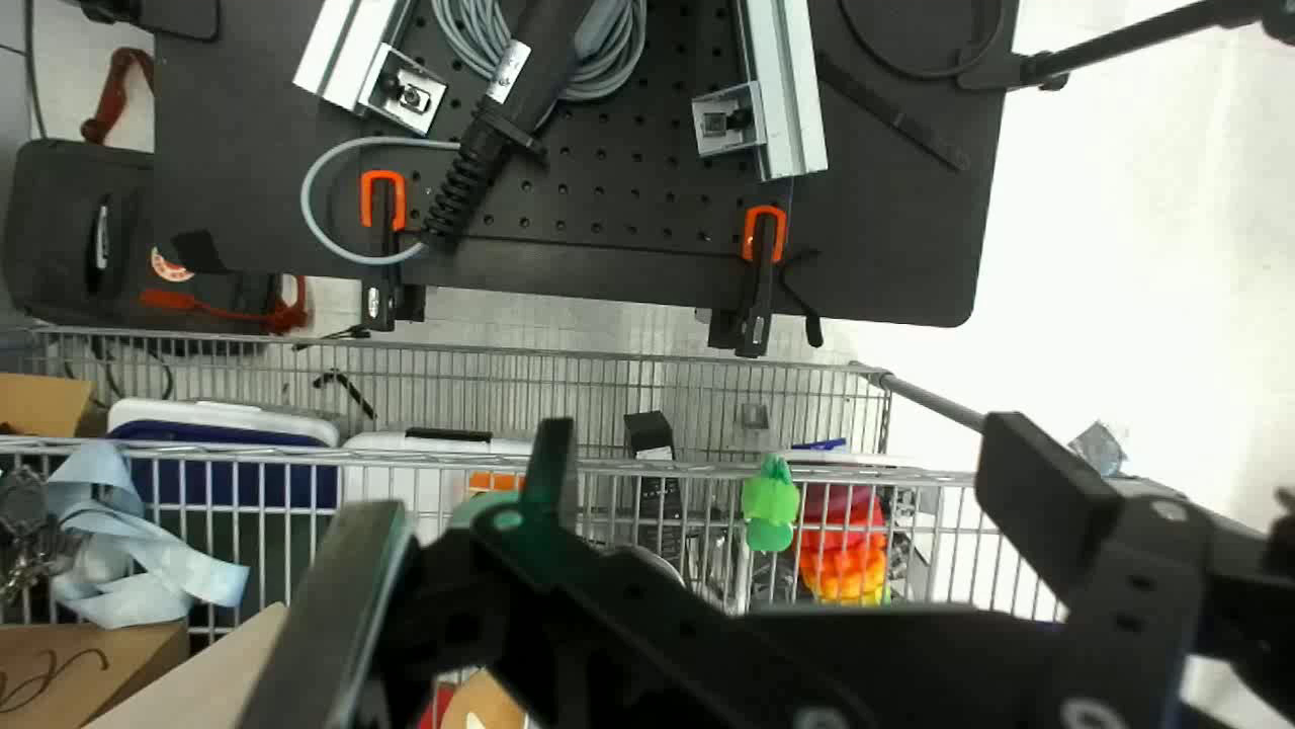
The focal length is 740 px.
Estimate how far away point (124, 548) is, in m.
0.567
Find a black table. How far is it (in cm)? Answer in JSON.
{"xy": [607, 204], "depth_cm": 54.1}
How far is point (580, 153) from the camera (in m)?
0.533
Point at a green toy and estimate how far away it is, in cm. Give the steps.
Location: (769, 506)
Edges: (771, 453), (771, 552)
Apparent span = 552 - 453 = 99 px
Actual span ~ 8.0 cm
Depth = focal length * actual span / apparent span = 740 * 8.0 / 99 = 59.8 cm
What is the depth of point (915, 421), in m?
1.300
